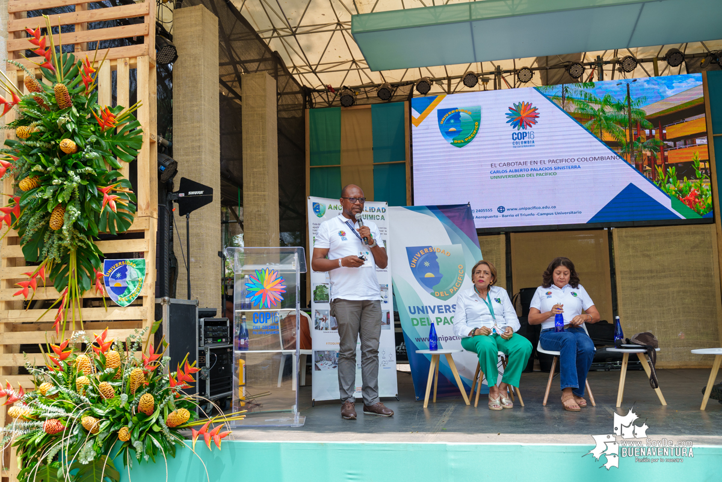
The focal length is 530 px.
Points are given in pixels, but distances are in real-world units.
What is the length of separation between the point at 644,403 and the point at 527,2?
14.2 ft

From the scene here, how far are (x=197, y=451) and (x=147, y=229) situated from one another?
1.17m

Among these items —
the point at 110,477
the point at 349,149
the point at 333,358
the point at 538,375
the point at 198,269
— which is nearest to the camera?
the point at 110,477

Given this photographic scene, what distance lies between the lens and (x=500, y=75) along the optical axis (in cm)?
920

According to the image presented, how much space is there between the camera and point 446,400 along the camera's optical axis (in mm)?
4398

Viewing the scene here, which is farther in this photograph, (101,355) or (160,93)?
(160,93)

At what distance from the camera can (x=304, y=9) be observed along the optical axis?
930 centimetres

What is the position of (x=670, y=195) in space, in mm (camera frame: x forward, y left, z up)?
(8008, -4641, 681)

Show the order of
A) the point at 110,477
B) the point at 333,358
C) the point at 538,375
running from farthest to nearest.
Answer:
the point at 538,375 → the point at 333,358 → the point at 110,477

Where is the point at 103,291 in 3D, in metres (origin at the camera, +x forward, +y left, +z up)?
(2.77, 1.33, -0.26)

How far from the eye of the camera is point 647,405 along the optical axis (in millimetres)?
3861

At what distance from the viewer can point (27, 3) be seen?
3006 mm

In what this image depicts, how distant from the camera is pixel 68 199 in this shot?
2617 mm

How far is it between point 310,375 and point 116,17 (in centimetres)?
495

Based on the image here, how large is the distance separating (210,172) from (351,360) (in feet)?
10.3

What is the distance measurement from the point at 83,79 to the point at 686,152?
843cm

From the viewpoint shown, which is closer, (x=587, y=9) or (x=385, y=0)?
(x=587, y=9)

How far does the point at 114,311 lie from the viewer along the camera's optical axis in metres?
2.77

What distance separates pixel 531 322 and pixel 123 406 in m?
2.96

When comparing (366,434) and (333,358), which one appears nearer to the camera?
(366,434)

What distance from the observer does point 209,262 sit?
18.3 feet

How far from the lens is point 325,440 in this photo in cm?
232

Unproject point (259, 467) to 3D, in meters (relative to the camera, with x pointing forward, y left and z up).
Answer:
(2.33, 0.45, -0.99)
